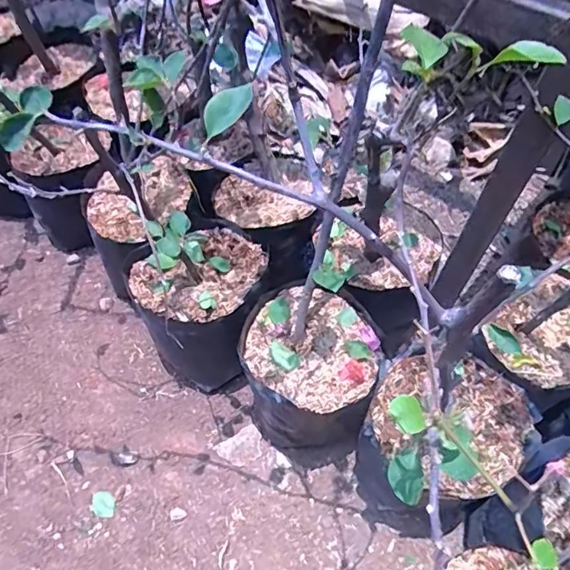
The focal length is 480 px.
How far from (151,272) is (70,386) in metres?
0.219

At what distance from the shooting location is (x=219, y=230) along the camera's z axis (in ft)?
2.025

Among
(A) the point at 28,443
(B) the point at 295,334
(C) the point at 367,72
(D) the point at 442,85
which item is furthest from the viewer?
(D) the point at 442,85

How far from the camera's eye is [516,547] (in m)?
0.418

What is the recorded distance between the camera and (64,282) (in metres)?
0.766

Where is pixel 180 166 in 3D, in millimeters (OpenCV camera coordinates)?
(-146, -164, 671)

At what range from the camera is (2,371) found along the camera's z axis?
0.681 m

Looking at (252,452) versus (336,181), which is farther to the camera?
(252,452)

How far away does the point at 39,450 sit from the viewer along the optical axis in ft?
2.016

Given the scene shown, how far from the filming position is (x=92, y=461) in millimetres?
614

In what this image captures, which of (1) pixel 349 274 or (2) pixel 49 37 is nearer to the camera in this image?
(1) pixel 349 274

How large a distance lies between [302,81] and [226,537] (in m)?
0.898

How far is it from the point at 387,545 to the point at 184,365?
1.096 ft

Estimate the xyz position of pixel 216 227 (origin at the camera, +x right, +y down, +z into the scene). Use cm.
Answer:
(-8.8, -7.3, 61.9)

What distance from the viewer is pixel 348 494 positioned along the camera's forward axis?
1.965ft

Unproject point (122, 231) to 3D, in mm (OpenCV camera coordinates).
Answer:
(-214, -71, 635)

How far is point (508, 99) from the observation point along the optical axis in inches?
39.56

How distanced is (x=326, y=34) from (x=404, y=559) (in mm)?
971

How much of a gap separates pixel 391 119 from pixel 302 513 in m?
0.740

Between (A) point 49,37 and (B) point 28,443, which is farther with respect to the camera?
(A) point 49,37

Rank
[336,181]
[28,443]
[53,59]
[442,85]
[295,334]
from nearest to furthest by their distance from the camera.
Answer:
[336,181]
[295,334]
[28,443]
[53,59]
[442,85]

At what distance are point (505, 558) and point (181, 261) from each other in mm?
452

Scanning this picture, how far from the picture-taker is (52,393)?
66.1 centimetres
